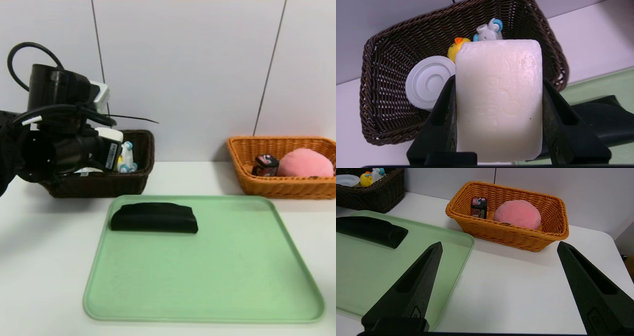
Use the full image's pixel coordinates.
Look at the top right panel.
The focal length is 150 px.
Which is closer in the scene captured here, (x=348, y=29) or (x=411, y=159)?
(x=411, y=159)

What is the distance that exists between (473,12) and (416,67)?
14.7cm

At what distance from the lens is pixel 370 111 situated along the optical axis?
0.726ft

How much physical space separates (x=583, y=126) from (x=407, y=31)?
0.30 meters

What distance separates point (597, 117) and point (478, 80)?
21.7 centimetres

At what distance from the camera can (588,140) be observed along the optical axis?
0.213ft

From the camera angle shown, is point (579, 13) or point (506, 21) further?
point (579, 13)

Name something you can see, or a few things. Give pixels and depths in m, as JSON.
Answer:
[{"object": "white soap bar", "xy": [498, 100], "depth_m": 0.093}, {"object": "dark basket", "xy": [382, 70], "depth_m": 0.270}]

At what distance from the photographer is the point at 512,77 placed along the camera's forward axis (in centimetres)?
9.2

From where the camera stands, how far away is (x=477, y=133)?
0.10m

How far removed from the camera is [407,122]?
261 millimetres

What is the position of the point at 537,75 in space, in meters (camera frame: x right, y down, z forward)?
(0.034, -0.005, 0.093)

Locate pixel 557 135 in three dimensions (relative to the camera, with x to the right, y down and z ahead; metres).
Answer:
(0.037, 0.026, 0.074)

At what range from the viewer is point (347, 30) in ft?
0.86

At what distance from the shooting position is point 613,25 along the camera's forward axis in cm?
30.8

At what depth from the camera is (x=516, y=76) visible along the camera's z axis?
0.302 ft

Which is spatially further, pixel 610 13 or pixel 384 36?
pixel 610 13

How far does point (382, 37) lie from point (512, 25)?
24.2cm
